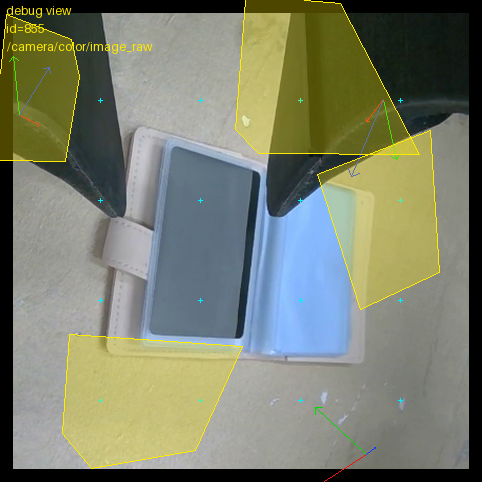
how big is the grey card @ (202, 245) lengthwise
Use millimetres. 86 millimetres
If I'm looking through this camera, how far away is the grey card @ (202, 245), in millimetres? 217 millimetres
